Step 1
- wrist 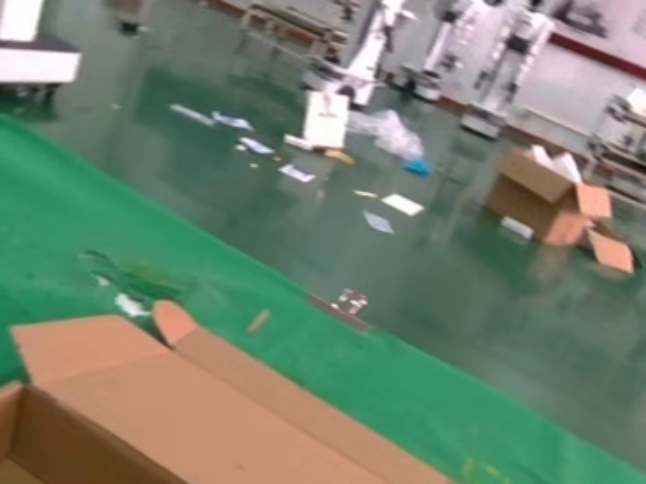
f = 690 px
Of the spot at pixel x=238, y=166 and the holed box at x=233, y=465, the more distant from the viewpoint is the spot at pixel x=238, y=166.
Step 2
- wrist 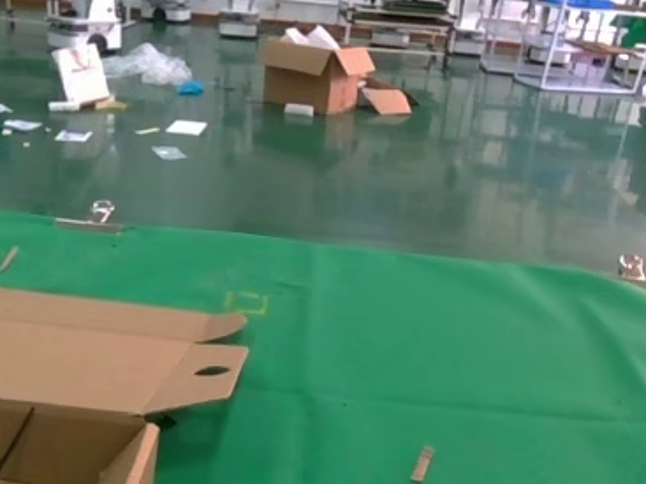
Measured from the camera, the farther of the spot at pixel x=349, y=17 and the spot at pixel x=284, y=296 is the spot at pixel x=349, y=17.
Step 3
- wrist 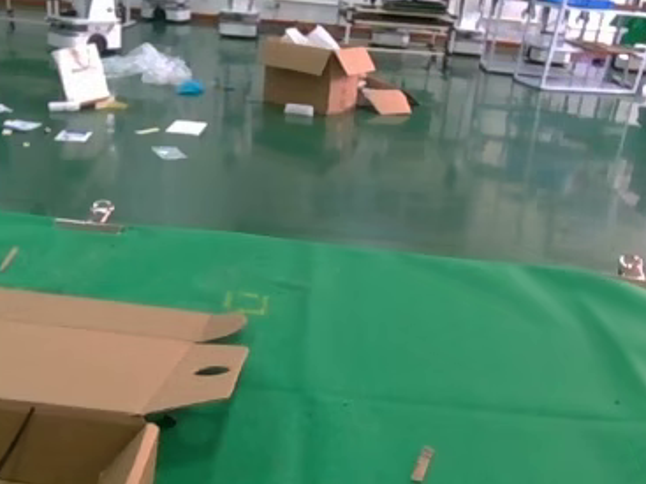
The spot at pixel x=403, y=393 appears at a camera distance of 52cm.
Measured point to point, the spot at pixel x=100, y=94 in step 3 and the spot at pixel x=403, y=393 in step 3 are 358cm apart.
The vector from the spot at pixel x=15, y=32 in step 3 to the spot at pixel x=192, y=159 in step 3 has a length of 291cm.
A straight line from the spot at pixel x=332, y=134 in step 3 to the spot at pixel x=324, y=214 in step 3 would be 104cm long.
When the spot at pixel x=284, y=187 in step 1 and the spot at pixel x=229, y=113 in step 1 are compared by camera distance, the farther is the spot at pixel x=229, y=113 in step 1.
